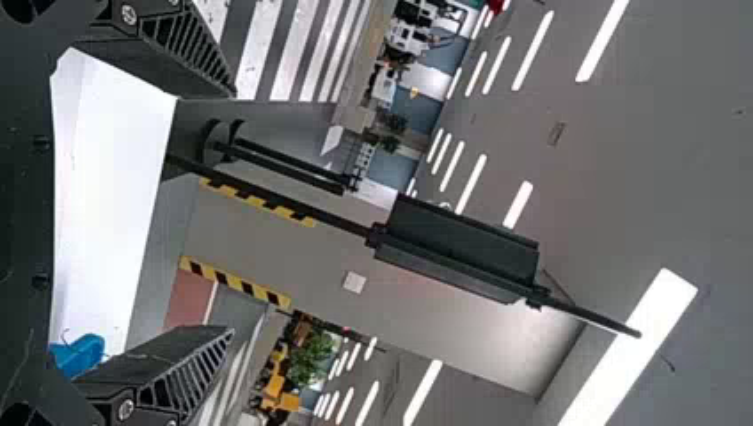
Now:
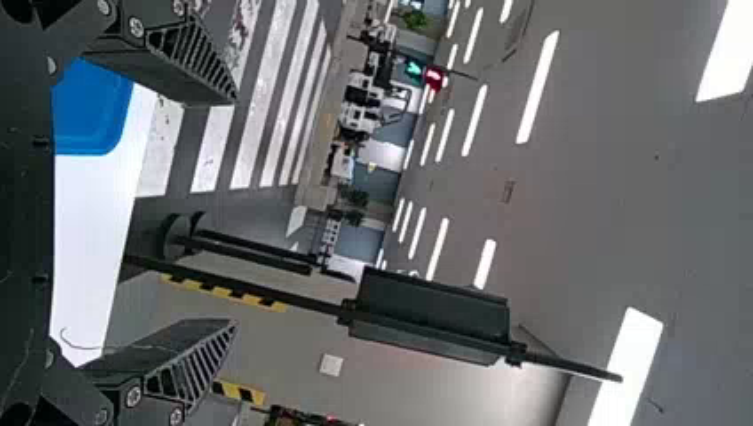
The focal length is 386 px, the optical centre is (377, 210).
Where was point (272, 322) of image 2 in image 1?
[301, 235]
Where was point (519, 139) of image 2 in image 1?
[579, 76]
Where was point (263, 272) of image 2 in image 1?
[297, 187]
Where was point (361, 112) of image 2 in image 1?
[410, 31]
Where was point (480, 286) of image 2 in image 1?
[510, 227]
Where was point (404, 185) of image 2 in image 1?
[444, 115]
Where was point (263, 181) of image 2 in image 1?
[303, 96]
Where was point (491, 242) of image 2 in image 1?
[527, 184]
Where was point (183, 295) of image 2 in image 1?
[220, 200]
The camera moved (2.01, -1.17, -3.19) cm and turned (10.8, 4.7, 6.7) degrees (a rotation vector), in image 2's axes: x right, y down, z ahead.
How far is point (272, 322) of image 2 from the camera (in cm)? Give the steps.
Same point in image 1: (301, 235)
Lens distortion: small
Corrected for the turn = (301, 235) rotated by (-10.8, -4.7, -6.7) degrees = (272, 322)
Shift in x = 272 - 272 = 0 px, too small to triangulate
Estimated depth ≈ 234.7 cm
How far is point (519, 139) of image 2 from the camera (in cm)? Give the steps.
Same point in image 1: (579, 76)
Lens distortion: small
Corrected for the turn = (579, 76) rotated by (-10.8, -4.7, -6.7) degrees = (520, 138)
Shift in x = 520 - 519 = 1 px, too small to triangulate
Estimated depth ≈ 431.7 cm
